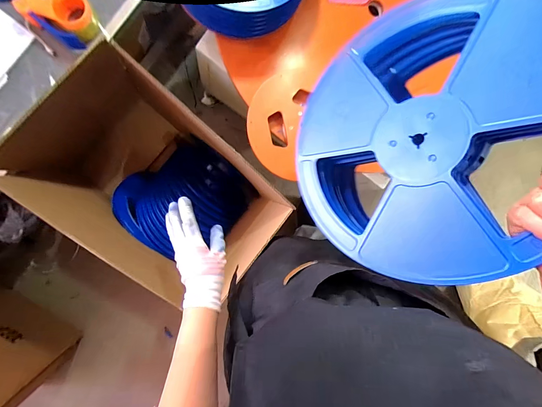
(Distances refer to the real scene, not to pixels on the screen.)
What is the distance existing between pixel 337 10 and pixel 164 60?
658 millimetres

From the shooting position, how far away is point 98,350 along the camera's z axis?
4.631 feet

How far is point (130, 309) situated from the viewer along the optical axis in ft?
4.68

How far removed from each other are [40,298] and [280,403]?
1365 millimetres

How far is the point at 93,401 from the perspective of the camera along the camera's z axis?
1.47m

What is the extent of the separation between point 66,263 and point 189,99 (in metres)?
0.81

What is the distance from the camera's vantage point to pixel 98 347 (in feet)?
4.62

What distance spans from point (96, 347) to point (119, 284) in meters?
0.39

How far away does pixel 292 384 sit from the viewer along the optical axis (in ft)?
0.62

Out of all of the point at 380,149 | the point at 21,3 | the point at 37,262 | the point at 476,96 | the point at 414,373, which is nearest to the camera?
the point at 414,373

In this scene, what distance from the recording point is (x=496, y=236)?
292mm

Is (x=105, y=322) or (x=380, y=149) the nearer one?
(x=380, y=149)

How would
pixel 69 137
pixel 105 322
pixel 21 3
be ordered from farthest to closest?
pixel 105 322 → pixel 69 137 → pixel 21 3

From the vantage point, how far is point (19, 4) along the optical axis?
23.64 inches

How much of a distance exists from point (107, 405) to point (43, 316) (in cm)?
73.9

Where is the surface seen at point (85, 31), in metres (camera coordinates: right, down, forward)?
(-0.443, -0.408, 0.661)

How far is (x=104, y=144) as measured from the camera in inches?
37.39

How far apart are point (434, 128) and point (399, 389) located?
10.52 inches

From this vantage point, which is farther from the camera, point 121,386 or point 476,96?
point 121,386

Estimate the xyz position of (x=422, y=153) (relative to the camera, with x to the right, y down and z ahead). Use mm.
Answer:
(175, -58, 331)

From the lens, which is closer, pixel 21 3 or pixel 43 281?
pixel 21 3

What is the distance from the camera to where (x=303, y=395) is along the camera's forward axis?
0.18 m

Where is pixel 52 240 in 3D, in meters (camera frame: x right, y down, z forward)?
(-0.858, 0.146, 1.081)
